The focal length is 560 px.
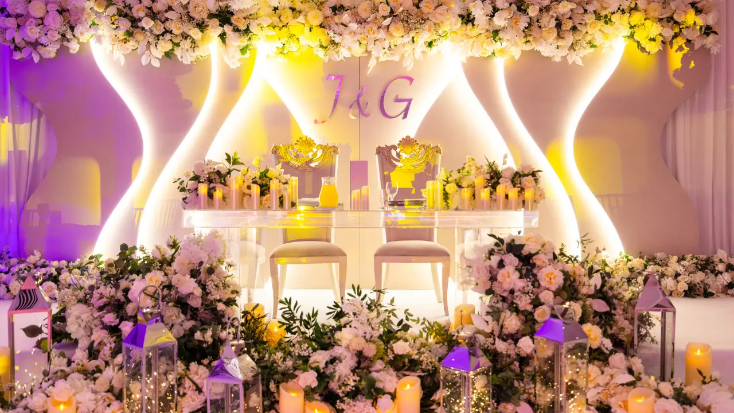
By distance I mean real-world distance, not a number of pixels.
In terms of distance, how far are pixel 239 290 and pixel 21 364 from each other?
0.82m

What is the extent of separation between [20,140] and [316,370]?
152 inches

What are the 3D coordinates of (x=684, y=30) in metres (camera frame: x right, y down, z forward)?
(2.38, -1.32, 4.20)

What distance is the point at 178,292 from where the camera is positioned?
206cm

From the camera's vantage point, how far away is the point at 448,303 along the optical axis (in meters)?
3.76

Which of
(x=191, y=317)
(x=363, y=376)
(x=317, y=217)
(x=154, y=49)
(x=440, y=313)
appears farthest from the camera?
(x=154, y=49)

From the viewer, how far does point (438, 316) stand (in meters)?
3.50

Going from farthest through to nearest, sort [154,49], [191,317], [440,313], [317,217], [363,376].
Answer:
[154,49] → [440,313] → [317,217] → [191,317] → [363,376]

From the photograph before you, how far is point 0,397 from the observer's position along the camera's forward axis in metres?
1.79

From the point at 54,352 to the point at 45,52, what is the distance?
3.11m

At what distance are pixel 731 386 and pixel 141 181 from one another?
419 cm

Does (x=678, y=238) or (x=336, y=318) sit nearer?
(x=336, y=318)

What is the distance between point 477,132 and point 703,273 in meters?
1.99

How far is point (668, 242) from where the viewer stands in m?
4.42

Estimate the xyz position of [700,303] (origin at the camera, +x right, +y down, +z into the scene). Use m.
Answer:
(2.29, 0.67, 3.85)

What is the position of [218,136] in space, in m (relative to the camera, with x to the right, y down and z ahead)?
(-1.24, -0.58, 4.69)

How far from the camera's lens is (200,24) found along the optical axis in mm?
4227

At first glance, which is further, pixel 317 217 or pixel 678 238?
pixel 678 238

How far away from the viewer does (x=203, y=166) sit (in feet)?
10.3

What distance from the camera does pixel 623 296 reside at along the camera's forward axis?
7.63 feet

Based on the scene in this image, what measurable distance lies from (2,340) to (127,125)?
7.31 feet

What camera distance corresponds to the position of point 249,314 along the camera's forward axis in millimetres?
2166

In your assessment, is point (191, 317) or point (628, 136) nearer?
point (191, 317)
